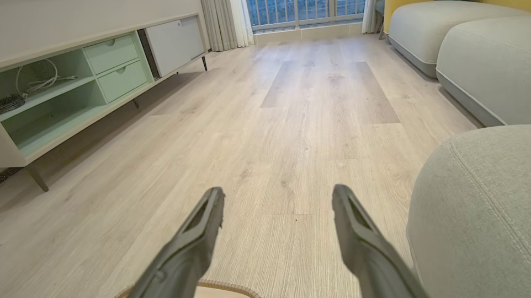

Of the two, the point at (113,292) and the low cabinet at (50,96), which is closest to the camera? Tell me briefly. Going with the point at (113,292).
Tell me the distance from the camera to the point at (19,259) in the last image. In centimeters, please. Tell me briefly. Roughly 88.1 cm.
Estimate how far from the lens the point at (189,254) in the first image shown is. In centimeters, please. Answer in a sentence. It's about 8.9 cm away.
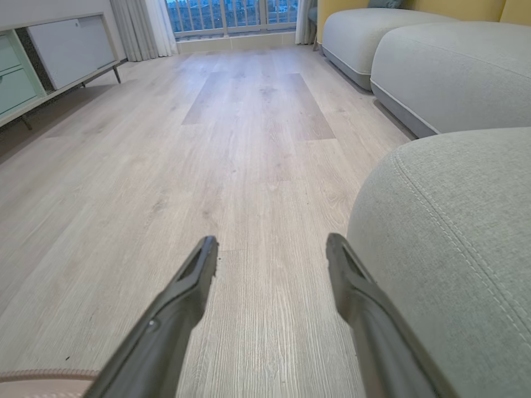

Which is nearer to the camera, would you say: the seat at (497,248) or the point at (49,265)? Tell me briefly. The seat at (497,248).
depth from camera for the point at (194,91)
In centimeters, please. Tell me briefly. Approximately 199.9 cm.
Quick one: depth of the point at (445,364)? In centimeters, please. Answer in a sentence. The point at (445,364) sits about 20.6 cm away.
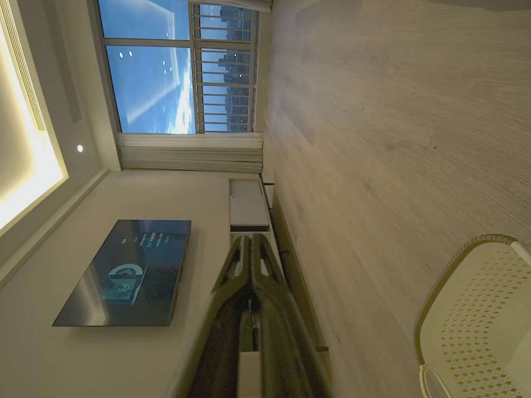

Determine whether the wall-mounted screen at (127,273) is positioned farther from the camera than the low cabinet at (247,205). No.
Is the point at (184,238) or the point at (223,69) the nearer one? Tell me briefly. Should be the point at (184,238).
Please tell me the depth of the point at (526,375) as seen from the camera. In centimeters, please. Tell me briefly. 47.1 cm from the camera.
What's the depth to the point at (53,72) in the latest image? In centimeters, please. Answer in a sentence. Its depth is about 289.5 cm.
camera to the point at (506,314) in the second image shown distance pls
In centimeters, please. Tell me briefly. Approximately 17.5 cm.
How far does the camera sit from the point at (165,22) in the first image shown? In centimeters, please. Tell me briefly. 209.6 cm, roughly.
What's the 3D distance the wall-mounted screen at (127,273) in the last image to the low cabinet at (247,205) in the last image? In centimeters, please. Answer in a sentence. The distance is about 114.5 cm.
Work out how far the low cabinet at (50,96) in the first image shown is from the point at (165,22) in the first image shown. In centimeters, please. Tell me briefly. Close to 113.6 cm.
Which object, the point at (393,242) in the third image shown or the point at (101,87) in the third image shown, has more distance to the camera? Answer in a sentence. It's the point at (101,87) in the third image shown.
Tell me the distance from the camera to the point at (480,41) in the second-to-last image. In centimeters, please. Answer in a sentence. The camera is 79.8 cm from the point at (480,41) in the second-to-last image.
